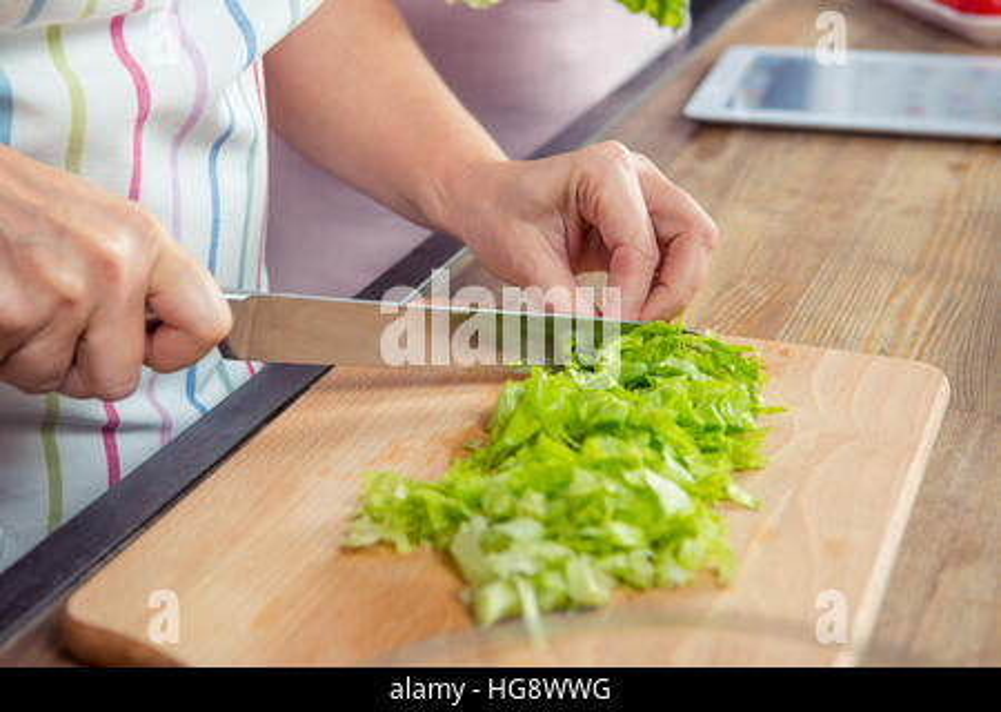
The wooden cutting board length, in cm? Answer in a sentence.
Answer:
Along its longest axis, the wooden cutting board measures 35.7 cm.
For this image, determine the depth of the wooden cutting board. Give it in cm. Answer in a sentence.
Answer:
Measured from the camera, the wooden cutting board is 69.7 cm away.
